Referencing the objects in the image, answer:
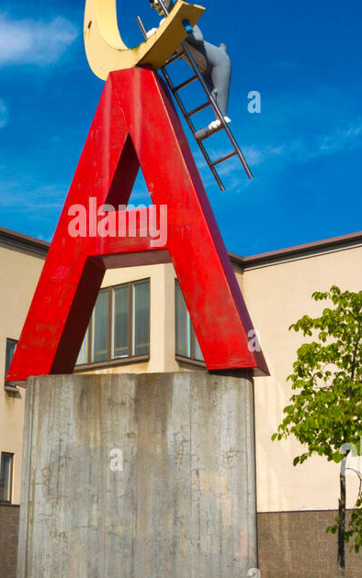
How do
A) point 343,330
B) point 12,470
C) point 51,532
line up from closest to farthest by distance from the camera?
point 51,532, point 343,330, point 12,470

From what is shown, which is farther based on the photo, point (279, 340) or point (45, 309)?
point (279, 340)

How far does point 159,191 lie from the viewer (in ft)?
29.5

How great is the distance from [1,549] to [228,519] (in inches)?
1004

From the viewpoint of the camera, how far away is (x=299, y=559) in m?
32.0

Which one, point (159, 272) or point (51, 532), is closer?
point (51, 532)

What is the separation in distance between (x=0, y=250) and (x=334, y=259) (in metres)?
11.6

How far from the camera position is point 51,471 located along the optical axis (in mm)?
8314

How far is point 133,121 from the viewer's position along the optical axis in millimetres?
9296

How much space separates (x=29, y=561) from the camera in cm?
820

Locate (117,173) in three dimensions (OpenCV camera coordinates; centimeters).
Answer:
(-62, -112, 924)

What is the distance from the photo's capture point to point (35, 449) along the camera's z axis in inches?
330

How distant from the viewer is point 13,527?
106 ft

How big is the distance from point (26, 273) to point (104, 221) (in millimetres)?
25785

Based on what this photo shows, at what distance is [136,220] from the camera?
9041 millimetres

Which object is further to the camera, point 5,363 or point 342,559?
point 5,363

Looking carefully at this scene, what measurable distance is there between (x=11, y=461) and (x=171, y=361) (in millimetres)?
6558

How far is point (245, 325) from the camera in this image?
27.9 ft

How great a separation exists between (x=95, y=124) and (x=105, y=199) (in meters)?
0.90

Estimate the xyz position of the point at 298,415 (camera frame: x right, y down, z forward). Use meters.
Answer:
(1.56, 1.69, 13.08)

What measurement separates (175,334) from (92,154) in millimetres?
24319

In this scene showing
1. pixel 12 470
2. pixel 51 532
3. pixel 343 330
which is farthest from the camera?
pixel 12 470

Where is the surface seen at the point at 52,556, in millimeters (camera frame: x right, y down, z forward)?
(-1091, 2272, 8161)
